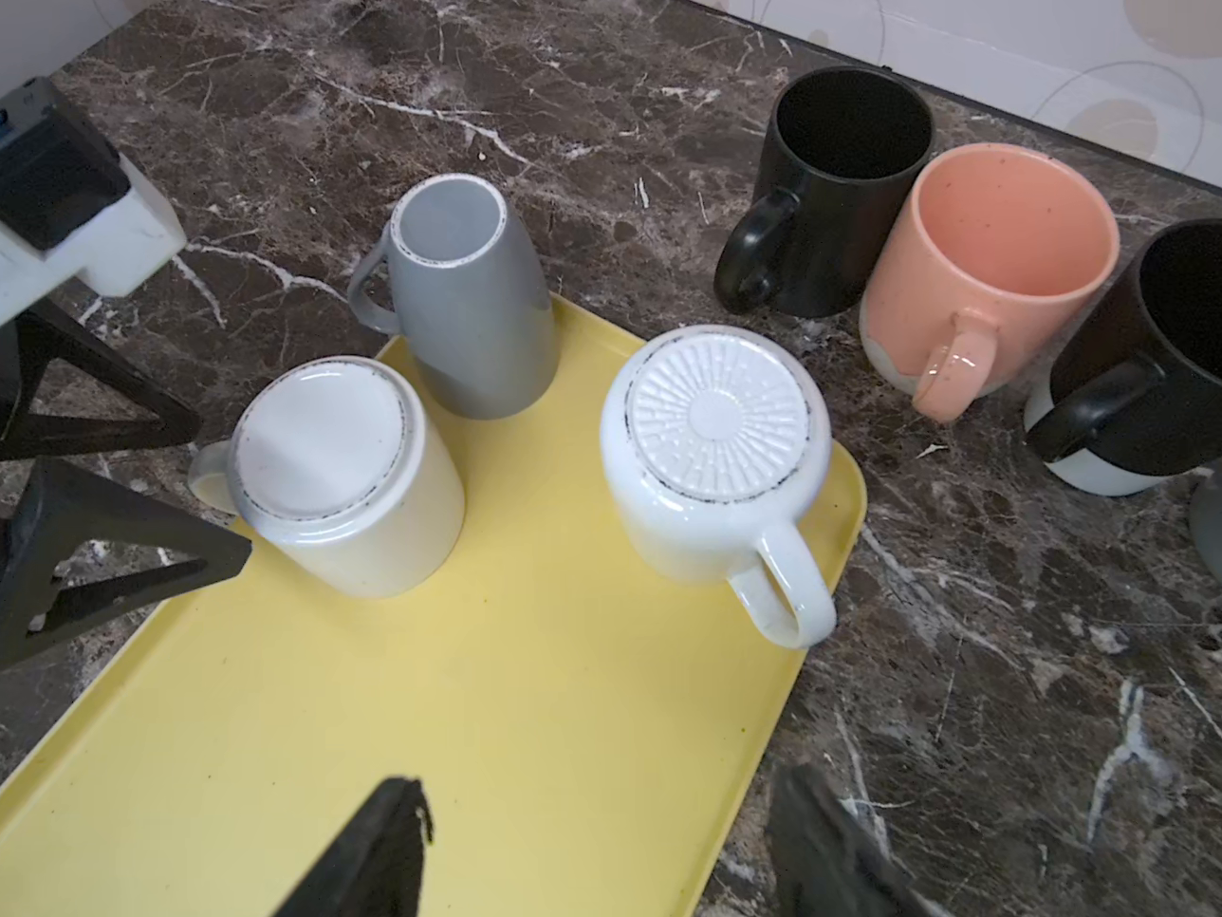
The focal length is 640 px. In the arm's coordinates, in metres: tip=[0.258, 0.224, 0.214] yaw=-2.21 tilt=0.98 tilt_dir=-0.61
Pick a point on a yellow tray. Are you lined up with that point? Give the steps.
Yellow tray: pixel (570, 689)
Where the gripper would land if lowered straight down: (614, 816)
Offset right in the image ≈ -0.019 m
Offset up in the image ≈ 0.048 m
Image right, in the arm's axes = (cos(yaw), sin(yaw)) = (cos(-2.21), sin(-2.21)) = (-0.597, -0.803)
Image up, in the arm's axes = (-sin(yaw), cos(yaw)) = (0.803, -0.597)
Move = offset right × image right + offset up × image up = -0.019 × (-0.597, -0.803) + 0.048 × (0.803, -0.597) = (0.050, -0.013) m
Target = tip + move = (0.258, 0.224) + (0.050, -0.013) = (0.308, 0.211) m
Distance to move = √(0.050² + (-0.013)²) = 0.052 m
Lined up (within 0.02 m)? 0.052 ≥ 0.02, so no
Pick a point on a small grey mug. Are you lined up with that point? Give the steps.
Small grey mug: pixel (469, 290)
Where the gripper would land if lowered straight down: (614, 816)
Offset right in the image ≈ -0.057 m
Offset up in the image ≈ 0.188 m
Image right, in the arm's axes = (cos(yaw), sin(yaw)) = (cos(-2.21), sin(-2.21)) = (-0.597, -0.803)
Image up, in the arm's axes = (-sin(yaw), cos(yaw)) = (0.803, -0.597)
Move = offset right × image right + offset up × image up = -0.057 × (-0.597, -0.803) + 0.188 × (0.803, -0.597) = (0.185, -0.066) m
Target = tip + move = (0.258, 0.224) + (0.185, -0.066) = (0.443, 0.158) m
Distance to move = √(0.185² + (-0.066)²) = 0.196 m
Lined up (within 0.02 m)? 0.196 ≥ 0.02, so no
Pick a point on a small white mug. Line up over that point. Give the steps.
Small white mug: pixel (336, 472)
Where the gripper would land if lowered straight down: (614, 816)
Offset right in the image ≈ -0.108 m
Offset up in the image ≈ 0.114 m
Image right, in the arm's axes = (cos(yaw), sin(yaw)) = (cos(-2.21), sin(-2.21)) = (-0.597, -0.803)
Image up, in the arm's axes = (-sin(yaw), cos(yaw)) = (0.803, -0.597)
Move = offset right × image right + offset up × image up = -0.108 × (-0.597, -0.803) + 0.114 × (0.803, -0.597) = (0.156, 0.019) m
Target = tip + move = (0.258, 0.224) + (0.156, 0.019) = (0.414, 0.243) m
Distance to move = √(0.156² + 0.019²) = 0.157 m
Lined up before the move (within 0.02 m)? 0.157 ≥ 0.02, so no
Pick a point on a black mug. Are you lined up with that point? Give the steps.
Black mug: pixel (848, 135)
Where the gripper would land if lowered straight down: (614, 816)
Offset right in the image ≈ 0.139 m
Offset up in the image ≈ 0.308 m
Image right, in the arm's axes = (cos(yaw), sin(yaw)) = (cos(-2.21), sin(-2.21)) = (-0.597, -0.803)
Image up, in the arm's axes = (-sin(yaw), cos(yaw)) = (0.803, -0.597)
Move = offset right × image right + offset up × image up = 0.139 × (-0.597, -0.803) + 0.308 × (0.803, -0.597) = (0.164, -0.295) m
Target = tip + move = (0.258, 0.224) + (0.164, -0.295) = (0.422, -0.071) m
Distance to move = √(0.164² + (-0.295)²) = 0.338 m
Lined up (within 0.02 m)? 0.338 ≥ 0.02, so no
